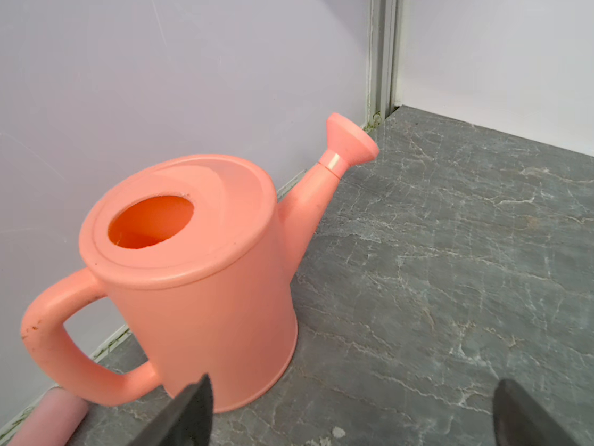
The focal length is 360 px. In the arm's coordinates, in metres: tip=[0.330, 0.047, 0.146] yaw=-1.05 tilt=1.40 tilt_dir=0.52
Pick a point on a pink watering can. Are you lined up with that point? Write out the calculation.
Pink watering can: pixel (202, 273)
Going straight down, the gripper lands: below the image
Gap right in the image ~ -0.060 m
Gap up in the image ~ 0.064 m
Image right, in the arm's axes = (cos(yaw), sin(yaw)) = (cos(-1.05), sin(-1.05)) = (0.498, -0.867)
Image up, in the arm's axes = (-sin(yaw), cos(yaw)) = (0.867, 0.498)
Move = gap right * image right + gap up * image up = -0.060 * (0.498, -0.867) + 0.064 * (0.867, 0.498) = (0.026, 0.084) m
Target = tip + move = (0.330, 0.047) + (0.026, 0.084) = (0.356, 0.131) m
Distance to move = sqrt(0.026**2 + 0.084**2) = 0.088 m
Lined up (within 0.02 m)? 0.088 >= 0.02, so no
